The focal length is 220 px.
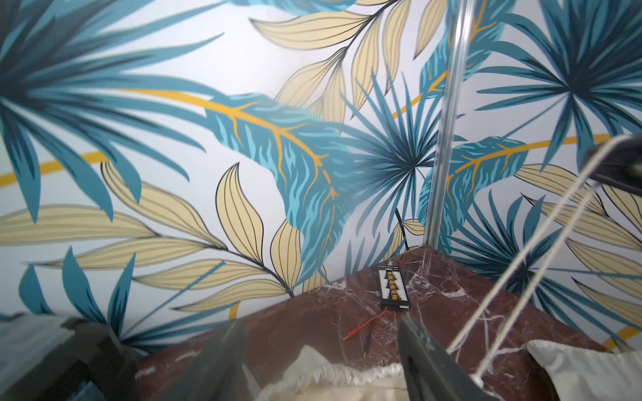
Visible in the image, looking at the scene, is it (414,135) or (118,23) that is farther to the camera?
(414,135)

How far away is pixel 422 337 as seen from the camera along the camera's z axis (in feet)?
0.263

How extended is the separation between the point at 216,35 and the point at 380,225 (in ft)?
1.964

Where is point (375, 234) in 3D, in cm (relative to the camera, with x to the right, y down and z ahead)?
(17.3, 10.4, 71.1)

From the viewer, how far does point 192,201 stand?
1.419 feet

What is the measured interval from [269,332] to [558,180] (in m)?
0.735

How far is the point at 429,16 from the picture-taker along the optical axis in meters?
0.588

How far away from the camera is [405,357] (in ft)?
0.307

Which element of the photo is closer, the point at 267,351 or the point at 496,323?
the point at 267,351

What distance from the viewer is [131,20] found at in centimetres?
32.9

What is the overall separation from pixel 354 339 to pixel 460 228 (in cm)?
51.0

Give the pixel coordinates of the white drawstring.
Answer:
[507,275]

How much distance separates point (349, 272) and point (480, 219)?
0.425 m

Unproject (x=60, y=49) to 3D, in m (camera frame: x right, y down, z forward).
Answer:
(-0.352, -0.190, 0.304)

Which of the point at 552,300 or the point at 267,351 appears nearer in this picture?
the point at 267,351

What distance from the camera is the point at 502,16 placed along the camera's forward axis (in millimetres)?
557

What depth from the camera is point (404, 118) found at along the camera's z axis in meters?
0.643

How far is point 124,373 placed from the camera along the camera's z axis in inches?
12.56
